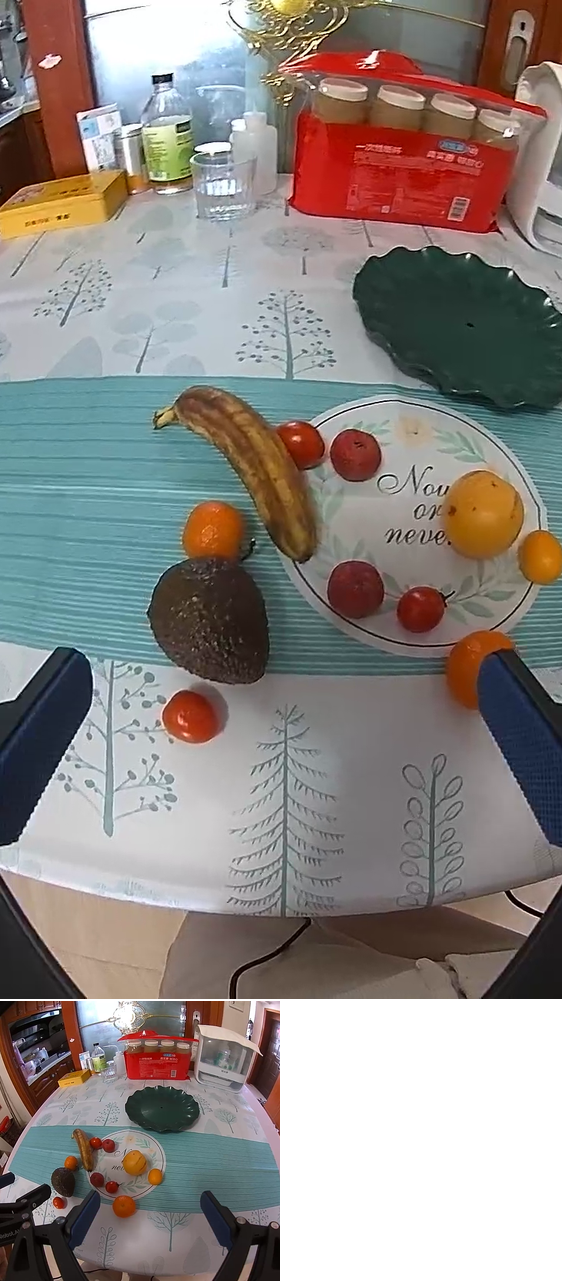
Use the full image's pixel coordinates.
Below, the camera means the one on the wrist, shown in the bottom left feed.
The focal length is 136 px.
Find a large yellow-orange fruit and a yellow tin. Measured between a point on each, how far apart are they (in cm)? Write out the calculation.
Large yellow-orange fruit: pixel (134, 1162), depth: about 27.5 cm
Yellow tin: pixel (74, 1078), depth: about 56.3 cm
Gap in the image plane: about 56.7 cm
Depth gap = 56.3 - 27.5 = 28.8 cm
Straight-line distance = sqrt(gap in the image plane^2 + depth gap^2) = sqrt(56.7^2 + 28.8^2) = 63.6 cm
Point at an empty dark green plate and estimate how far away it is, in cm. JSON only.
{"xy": [162, 1108], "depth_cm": 43.5}
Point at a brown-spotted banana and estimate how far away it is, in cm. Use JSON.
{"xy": [83, 1149], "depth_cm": 30.7}
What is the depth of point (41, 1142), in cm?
37.8
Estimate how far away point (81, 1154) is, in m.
0.305
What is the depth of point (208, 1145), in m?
0.357
